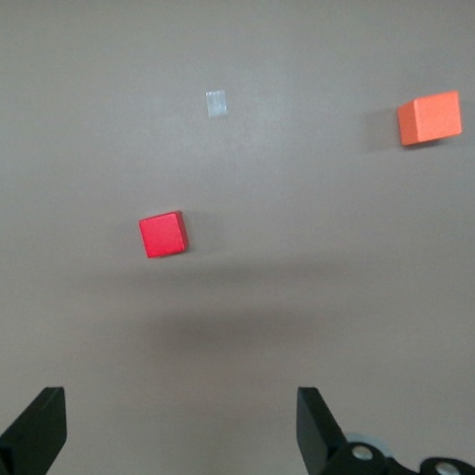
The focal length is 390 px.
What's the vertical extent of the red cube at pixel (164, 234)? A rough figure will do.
2 inches.
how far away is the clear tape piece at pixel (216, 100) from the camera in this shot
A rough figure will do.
20 inches.
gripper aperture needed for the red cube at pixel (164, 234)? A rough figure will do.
2 inches.
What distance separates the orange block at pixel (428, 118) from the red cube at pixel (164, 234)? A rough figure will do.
13 inches.
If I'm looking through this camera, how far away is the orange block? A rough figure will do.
18 inches.
